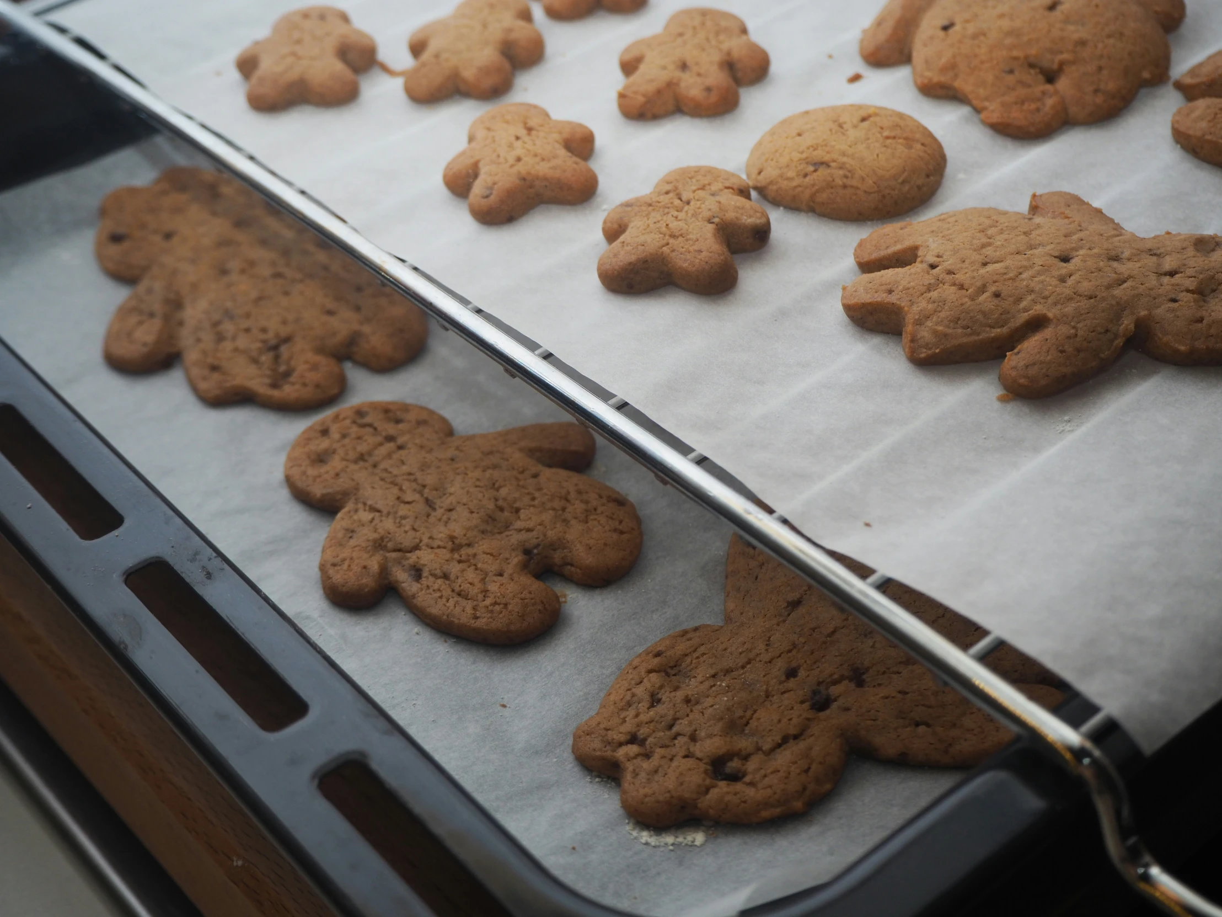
est. length of the round cookie located at (847, 161):
6.0 cm
estimated depth of the round cookie located at (847, 161):
52.4 cm
